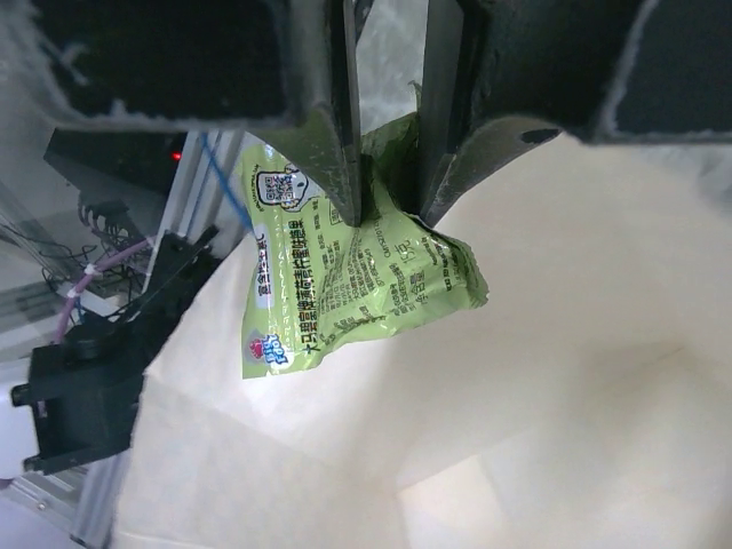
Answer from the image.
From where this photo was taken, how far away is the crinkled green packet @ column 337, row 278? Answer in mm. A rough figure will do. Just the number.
146

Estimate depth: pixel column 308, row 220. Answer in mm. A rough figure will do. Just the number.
161

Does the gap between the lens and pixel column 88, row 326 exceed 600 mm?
no

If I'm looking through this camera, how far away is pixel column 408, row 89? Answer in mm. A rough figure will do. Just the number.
338

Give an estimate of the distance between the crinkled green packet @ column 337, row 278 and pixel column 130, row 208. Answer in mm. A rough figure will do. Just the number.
810

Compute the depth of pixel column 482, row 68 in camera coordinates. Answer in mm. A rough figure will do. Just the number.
66

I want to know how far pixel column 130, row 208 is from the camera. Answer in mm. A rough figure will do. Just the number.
823

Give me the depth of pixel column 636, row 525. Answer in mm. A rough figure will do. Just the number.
303

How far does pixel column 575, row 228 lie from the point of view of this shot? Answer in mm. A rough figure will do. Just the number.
332

